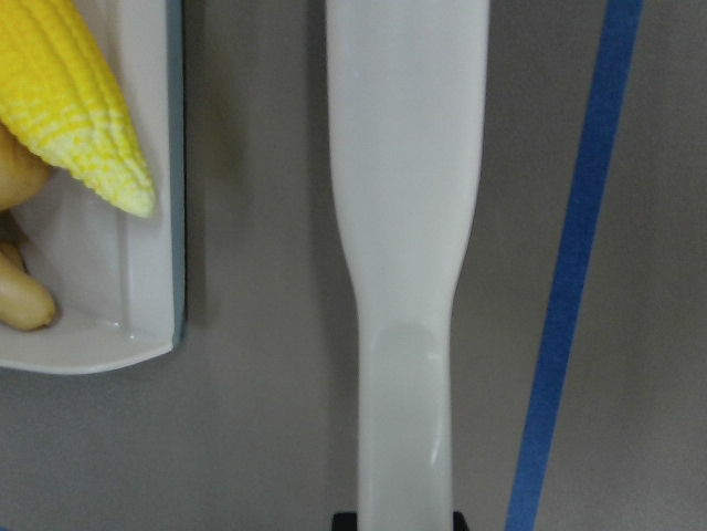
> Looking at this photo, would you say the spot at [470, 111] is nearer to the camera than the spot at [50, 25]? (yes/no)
yes
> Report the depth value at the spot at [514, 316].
17.9 cm
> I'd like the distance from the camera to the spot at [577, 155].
16.5 cm
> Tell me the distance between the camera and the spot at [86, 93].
17.5 cm
